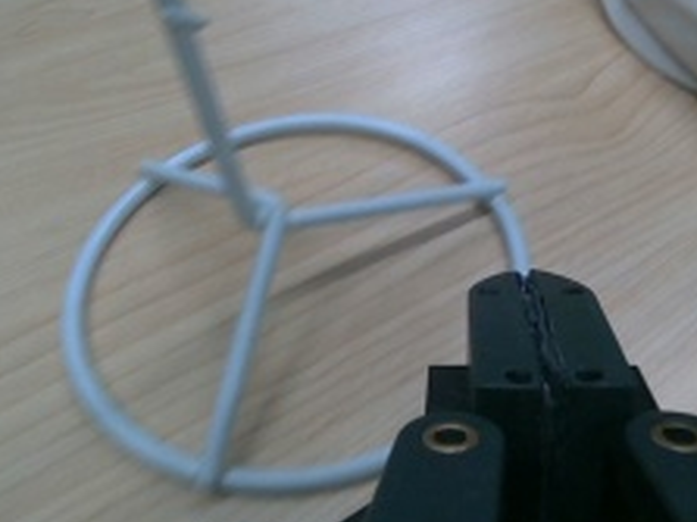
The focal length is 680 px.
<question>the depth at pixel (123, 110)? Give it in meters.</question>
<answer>It's roughly 0.271 meters from the lens.</answer>
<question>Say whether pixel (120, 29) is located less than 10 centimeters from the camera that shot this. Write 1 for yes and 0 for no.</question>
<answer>0</answer>
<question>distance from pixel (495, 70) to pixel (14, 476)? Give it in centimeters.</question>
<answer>That's roughly 21.0 centimeters.</answer>
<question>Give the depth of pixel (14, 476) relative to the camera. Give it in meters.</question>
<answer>Around 0.183 meters.</answer>
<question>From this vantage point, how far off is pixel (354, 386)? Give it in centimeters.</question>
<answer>Roughly 18.7 centimeters.</answer>
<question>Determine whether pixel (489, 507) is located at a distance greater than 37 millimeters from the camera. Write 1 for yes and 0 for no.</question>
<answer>1</answer>
